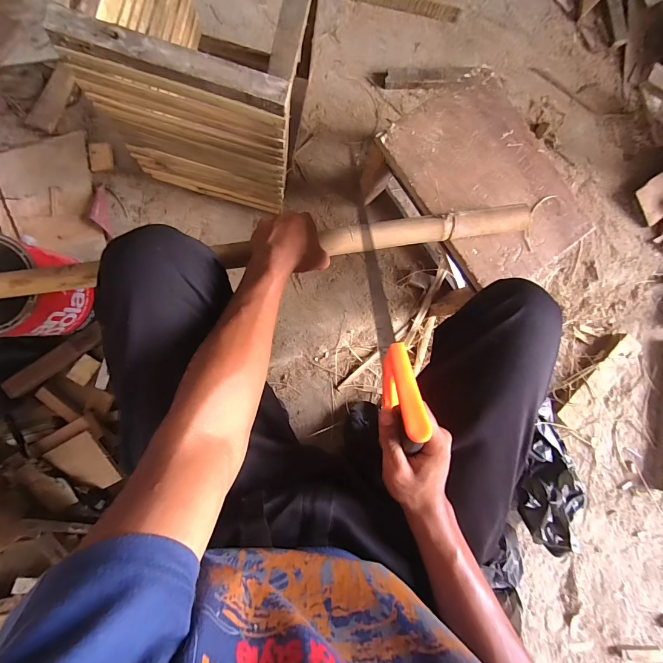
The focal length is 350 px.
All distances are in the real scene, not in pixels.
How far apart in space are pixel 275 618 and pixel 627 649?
107.5cm

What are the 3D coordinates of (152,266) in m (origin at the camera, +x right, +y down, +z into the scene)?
(-0.187, -0.068, 0.364)

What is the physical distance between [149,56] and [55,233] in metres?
0.445

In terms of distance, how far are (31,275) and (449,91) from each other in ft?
2.207

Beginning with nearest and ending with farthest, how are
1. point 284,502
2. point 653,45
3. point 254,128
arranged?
1. point 284,502
2. point 254,128
3. point 653,45

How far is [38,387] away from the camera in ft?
2.073

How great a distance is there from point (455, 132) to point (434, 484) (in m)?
0.509

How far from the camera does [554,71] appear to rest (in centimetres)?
81.1

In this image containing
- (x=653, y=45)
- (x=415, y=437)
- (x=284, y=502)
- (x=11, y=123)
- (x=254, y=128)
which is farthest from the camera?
(x=653, y=45)

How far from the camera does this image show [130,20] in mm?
467

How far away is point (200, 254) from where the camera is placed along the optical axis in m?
0.414

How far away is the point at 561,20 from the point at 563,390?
871mm

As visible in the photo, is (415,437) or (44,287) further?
(44,287)

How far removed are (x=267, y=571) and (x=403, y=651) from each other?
4.90 inches

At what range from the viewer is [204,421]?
0.277 m

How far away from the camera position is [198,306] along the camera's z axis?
38.6 cm

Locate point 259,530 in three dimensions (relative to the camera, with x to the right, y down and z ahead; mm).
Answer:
(-76, 210, 367)

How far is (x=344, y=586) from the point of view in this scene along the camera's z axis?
0.299 m

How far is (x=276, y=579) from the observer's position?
0.303 m

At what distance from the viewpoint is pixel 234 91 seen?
408mm

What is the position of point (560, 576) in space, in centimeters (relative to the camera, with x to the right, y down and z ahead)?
(52.9, 56.7, 80.3)

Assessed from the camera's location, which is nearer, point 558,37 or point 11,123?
point 11,123

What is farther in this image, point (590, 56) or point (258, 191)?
point (590, 56)
